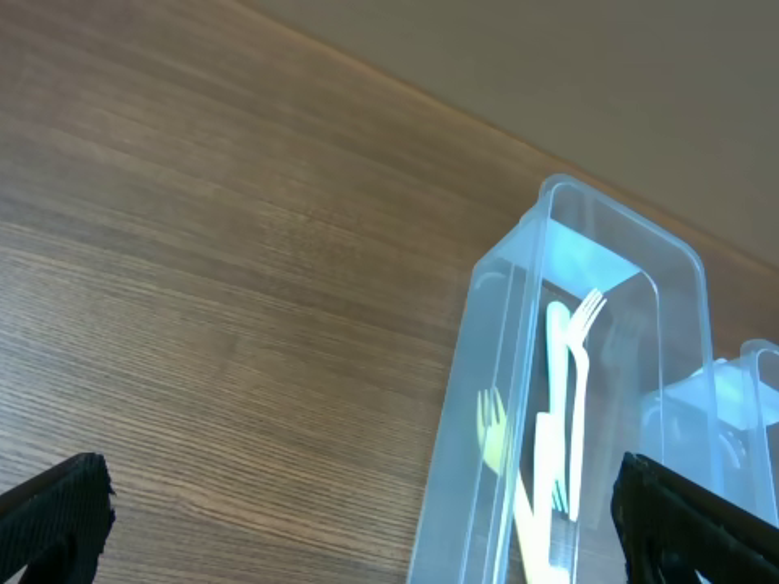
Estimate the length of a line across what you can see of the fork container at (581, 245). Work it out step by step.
Real span ≈ 17.7 cm
Edges: (451, 371), (717, 425)
Span in the image = √((717 - 451)² + (425 - 371)²) = 271 px
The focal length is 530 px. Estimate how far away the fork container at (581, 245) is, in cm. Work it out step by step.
Depth = focal length · real span / span in the image = 530 · 17.7 / 271 = 34.6 cm
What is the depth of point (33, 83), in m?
0.335
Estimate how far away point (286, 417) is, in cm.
30.7
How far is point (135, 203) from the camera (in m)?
0.327
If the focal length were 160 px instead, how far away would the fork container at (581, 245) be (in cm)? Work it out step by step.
Depth = focal length · real span / span in the image = 160 · 17.7 / 271 = 10.5 cm
